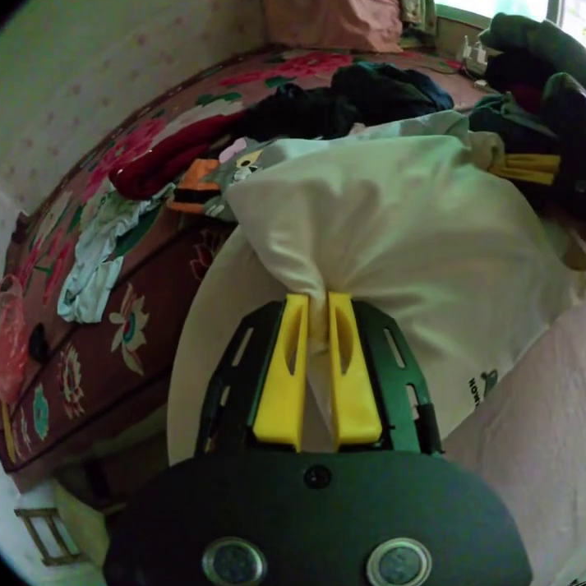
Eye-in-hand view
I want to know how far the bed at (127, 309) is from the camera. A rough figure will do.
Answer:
35 centimeters
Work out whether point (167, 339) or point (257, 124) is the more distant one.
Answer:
Point (257, 124)
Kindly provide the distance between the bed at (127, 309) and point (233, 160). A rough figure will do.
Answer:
31 centimeters
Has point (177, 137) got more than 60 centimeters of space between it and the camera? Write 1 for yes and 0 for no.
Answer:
0
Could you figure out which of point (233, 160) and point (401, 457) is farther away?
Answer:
Point (233, 160)
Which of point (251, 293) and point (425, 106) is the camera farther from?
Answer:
Point (425, 106)
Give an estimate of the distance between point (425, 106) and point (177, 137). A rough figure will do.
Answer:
51 centimeters
